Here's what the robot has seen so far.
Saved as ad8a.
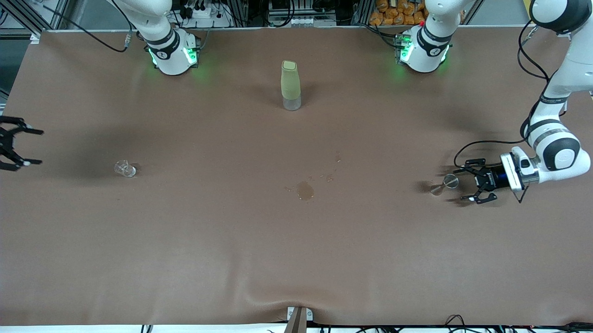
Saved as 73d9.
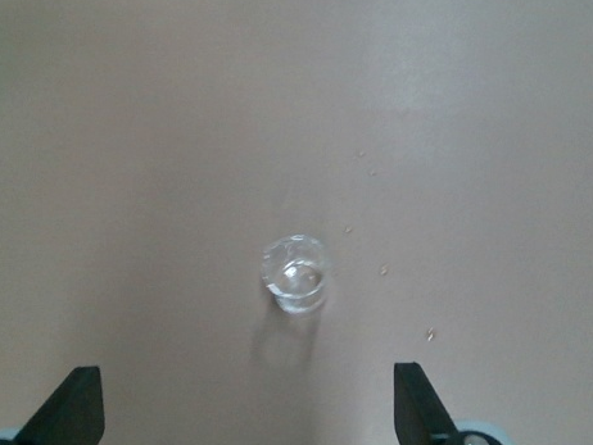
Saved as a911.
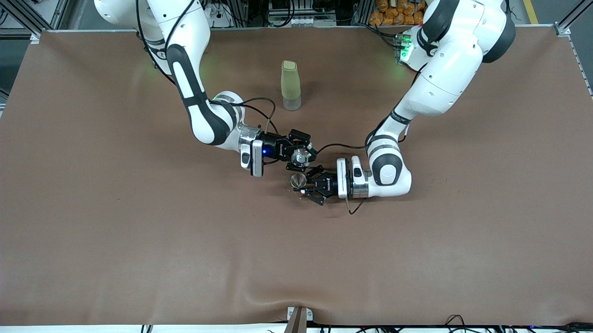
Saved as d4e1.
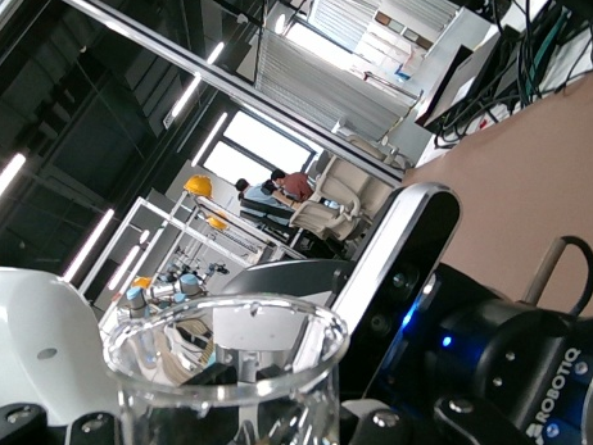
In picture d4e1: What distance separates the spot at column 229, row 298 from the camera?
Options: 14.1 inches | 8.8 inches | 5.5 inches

5.5 inches

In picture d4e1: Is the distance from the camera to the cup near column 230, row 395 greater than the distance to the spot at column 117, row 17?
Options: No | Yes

No

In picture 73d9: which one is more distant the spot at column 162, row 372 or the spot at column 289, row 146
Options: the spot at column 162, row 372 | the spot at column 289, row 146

the spot at column 289, row 146

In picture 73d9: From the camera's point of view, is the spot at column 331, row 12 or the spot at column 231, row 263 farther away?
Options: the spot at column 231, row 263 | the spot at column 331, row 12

the spot at column 331, row 12

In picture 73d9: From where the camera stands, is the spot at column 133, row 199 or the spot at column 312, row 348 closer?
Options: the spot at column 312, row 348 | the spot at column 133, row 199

the spot at column 312, row 348

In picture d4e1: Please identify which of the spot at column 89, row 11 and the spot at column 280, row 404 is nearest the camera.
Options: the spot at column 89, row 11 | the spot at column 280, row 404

the spot at column 280, row 404

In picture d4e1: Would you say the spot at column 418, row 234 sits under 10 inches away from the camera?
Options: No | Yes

Yes

